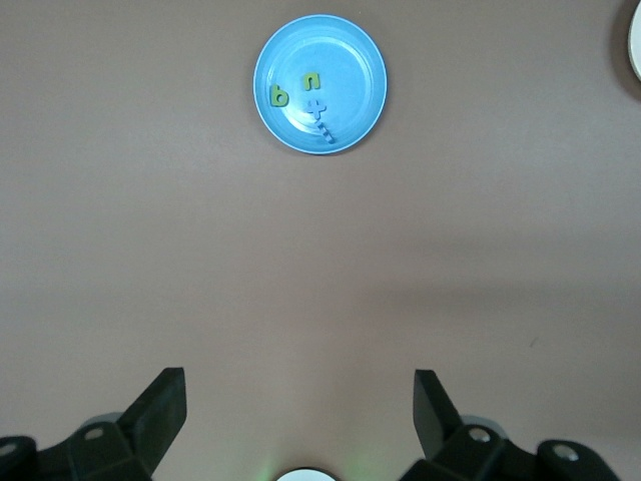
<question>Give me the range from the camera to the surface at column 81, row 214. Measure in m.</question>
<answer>Roughly 0.643 m</answer>
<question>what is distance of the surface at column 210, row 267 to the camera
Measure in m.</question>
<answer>Roughly 0.649 m</answer>
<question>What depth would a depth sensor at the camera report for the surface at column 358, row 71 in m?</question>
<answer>Roughly 0.588 m</answer>
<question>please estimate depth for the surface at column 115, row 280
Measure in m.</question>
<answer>Roughly 0.658 m</answer>
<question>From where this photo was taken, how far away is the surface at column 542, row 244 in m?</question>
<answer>Roughly 0.626 m</answer>
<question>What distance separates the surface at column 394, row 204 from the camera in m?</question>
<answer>Roughly 0.624 m</answer>
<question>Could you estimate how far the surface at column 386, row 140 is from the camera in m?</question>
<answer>Roughly 0.609 m</answer>
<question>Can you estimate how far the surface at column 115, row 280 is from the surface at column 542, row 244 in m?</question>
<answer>Roughly 0.713 m</answer>
